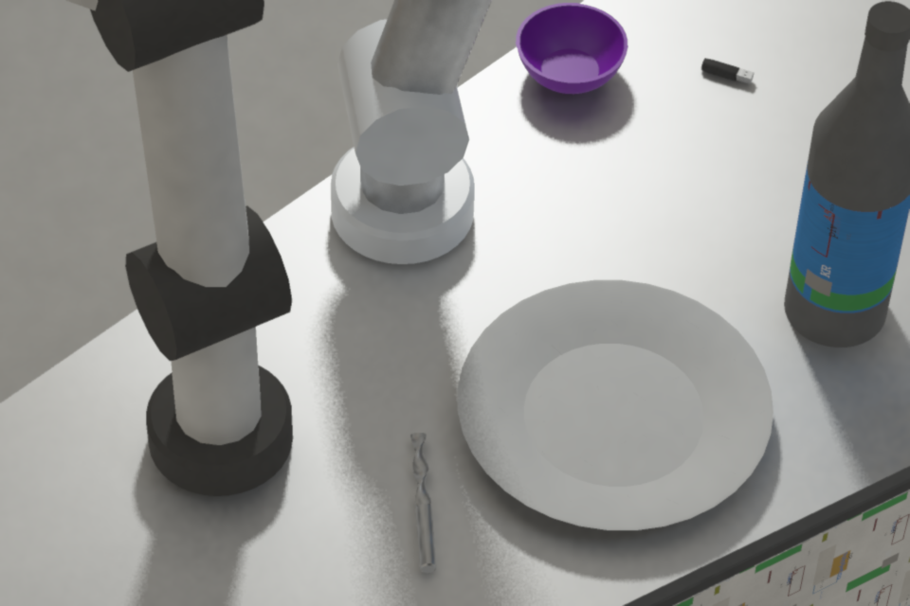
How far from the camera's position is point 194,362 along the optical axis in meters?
1.878

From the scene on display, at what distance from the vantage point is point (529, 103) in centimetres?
220.7

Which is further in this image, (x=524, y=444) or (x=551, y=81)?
(x=551, y=81)

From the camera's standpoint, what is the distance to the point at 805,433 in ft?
6.580

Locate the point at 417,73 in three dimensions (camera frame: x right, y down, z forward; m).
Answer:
(-0.026, -0.161, 1.975)

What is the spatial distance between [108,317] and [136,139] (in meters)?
0.255

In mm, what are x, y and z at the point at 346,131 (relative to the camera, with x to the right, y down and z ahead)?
(-121, -192, 3138)

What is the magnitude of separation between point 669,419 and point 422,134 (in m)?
0.269

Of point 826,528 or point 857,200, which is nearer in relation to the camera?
point 826,528

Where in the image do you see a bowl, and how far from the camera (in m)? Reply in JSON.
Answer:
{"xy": [572, 46], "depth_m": 2.240}

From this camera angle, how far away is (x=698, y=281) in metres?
2.094

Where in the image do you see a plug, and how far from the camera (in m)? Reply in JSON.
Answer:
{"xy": [726, 71], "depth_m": 2.220}

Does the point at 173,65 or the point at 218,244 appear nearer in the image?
the point at 173,65

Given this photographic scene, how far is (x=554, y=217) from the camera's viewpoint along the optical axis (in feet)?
6.994

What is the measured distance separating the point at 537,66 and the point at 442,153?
0.755 ft

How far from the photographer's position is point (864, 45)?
186.4 cm

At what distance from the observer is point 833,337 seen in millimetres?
2047

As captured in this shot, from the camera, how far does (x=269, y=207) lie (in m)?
3.064

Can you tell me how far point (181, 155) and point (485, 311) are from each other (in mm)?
400
